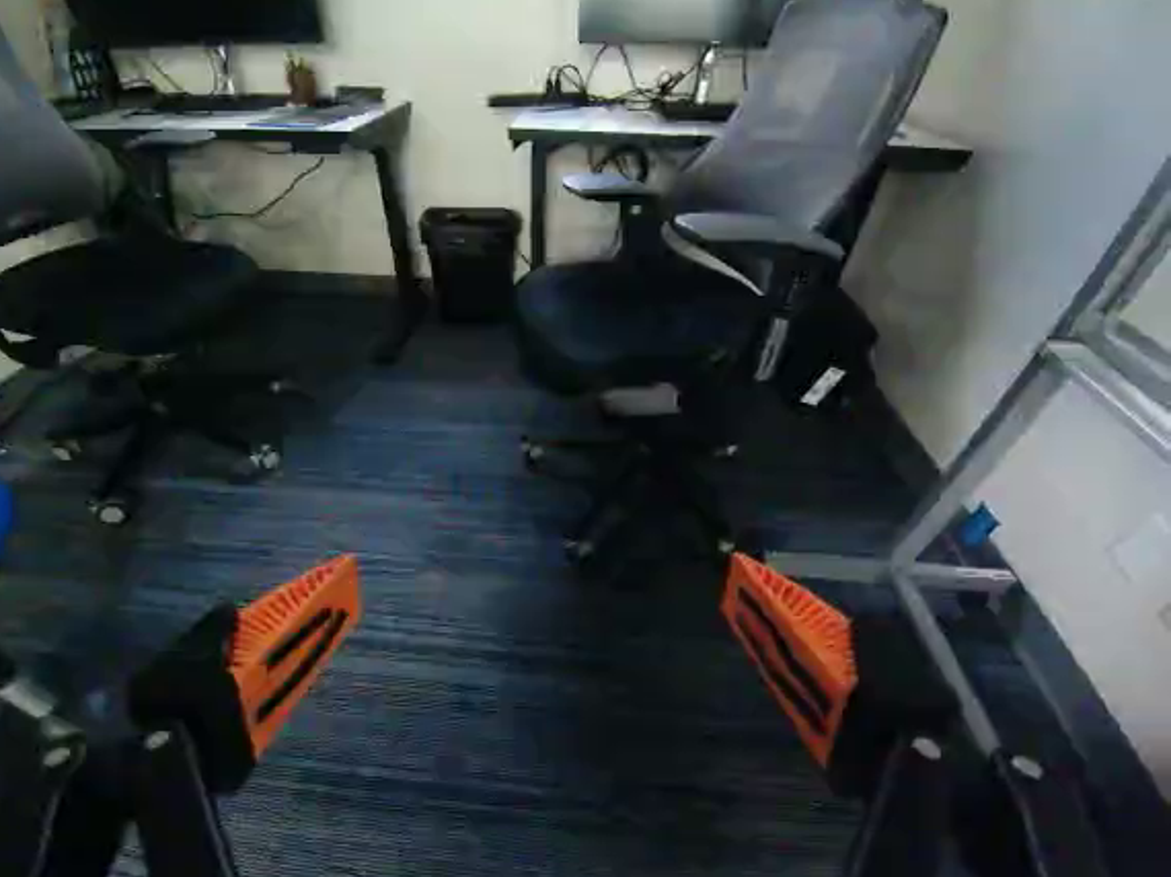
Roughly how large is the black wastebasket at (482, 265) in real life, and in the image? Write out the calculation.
Real size ≈ 31.7 cm
Edges: (432, 265), (514, 265)
Size in pixels = 514 - 432 = 82 px
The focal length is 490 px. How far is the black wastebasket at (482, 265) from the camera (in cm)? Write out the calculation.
Depth = focal length * real size / size in pixels = 490 * 31.7 / 82 = 189.4 cm
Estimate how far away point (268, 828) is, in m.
0.786
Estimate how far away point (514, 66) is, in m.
1.608
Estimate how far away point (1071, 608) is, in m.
0.925
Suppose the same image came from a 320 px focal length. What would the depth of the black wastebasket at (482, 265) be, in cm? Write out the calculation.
Depth = focal length * real size / size in pixels = 320 * 31.7 / 82 = 123.7 cm
